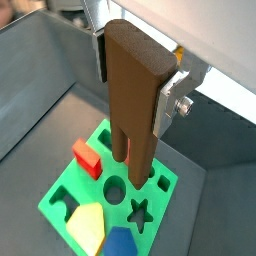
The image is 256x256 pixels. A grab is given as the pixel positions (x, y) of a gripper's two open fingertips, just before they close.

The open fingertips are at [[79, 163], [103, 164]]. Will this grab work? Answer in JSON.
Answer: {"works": false, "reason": "finger_hits_object"}

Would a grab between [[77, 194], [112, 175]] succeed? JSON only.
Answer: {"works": false, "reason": "slips"}

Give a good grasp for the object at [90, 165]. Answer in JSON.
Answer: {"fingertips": [[80, 174], [96, 150]]}

